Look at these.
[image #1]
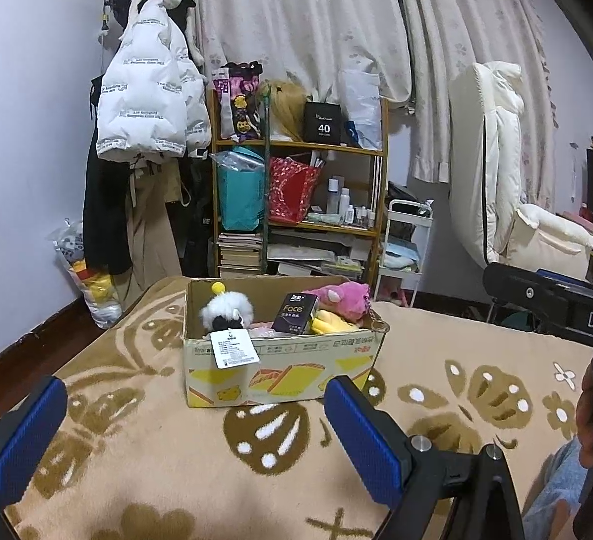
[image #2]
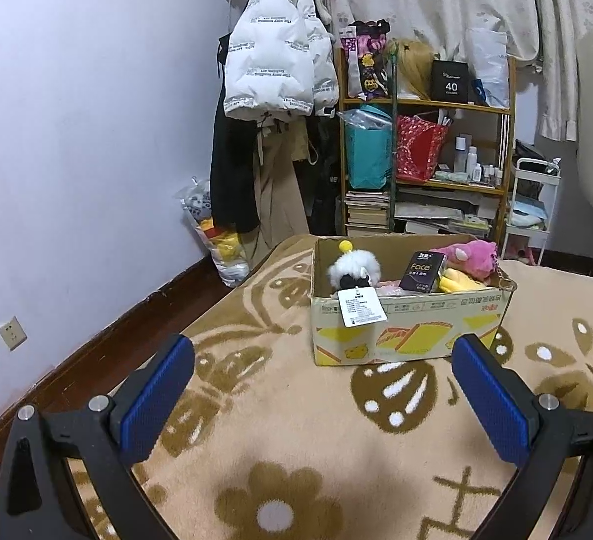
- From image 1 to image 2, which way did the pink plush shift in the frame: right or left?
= right
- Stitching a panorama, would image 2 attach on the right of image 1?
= no
